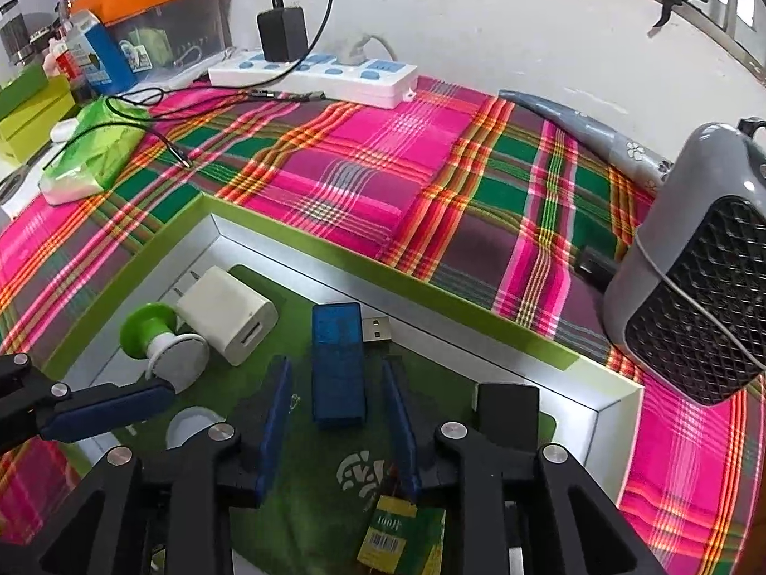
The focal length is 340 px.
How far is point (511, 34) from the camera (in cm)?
31.8
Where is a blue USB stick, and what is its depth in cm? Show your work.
Pixel: (338, 368)
Edges: (311, 366), (363, 364)
Size in the image = √((363 - 311)² + (366 - 364)²) = 52 px
Real size ≈ 2.1 cm
Distance = focal length × real size / size in the image = 340 × 2.1 / 52 = 13.7 cm
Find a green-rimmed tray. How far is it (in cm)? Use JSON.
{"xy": [279, 235], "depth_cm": 16.2}
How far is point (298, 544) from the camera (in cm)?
10.5
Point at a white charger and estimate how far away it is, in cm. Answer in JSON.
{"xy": [229, 315], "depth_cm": 14.5}
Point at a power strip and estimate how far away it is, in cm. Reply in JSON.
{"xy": [313, 73], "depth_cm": 30.2}
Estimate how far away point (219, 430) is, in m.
0.076
